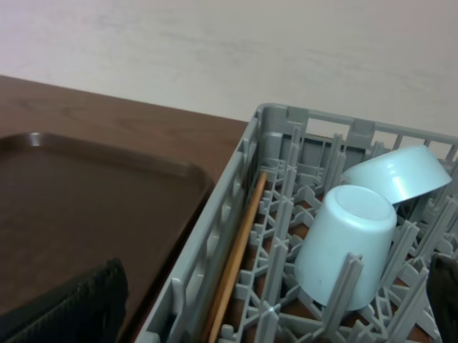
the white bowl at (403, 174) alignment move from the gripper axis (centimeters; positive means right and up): [12.7, -5.7]
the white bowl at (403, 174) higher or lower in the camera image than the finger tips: higher
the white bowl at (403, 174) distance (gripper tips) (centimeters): 24.3
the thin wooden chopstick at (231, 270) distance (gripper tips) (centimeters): 19.3
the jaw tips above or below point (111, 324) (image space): above
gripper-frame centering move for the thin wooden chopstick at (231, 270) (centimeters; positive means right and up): [-3.5, -12.5]
